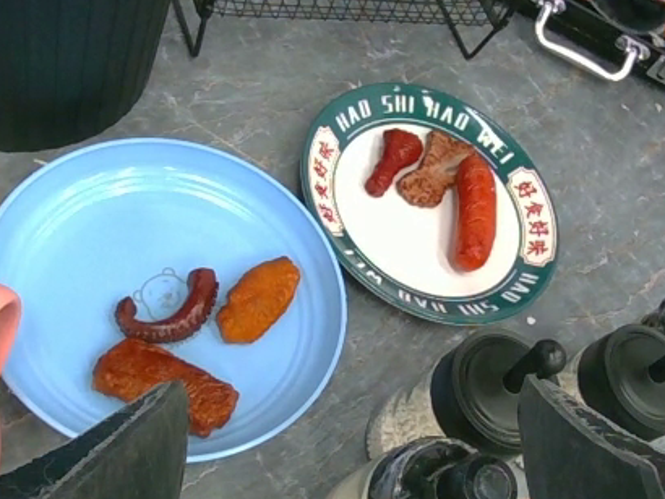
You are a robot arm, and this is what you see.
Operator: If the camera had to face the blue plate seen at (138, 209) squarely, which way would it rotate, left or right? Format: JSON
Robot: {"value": "left"}
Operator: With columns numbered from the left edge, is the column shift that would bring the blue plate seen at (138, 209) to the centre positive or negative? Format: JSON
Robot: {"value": "positive"}
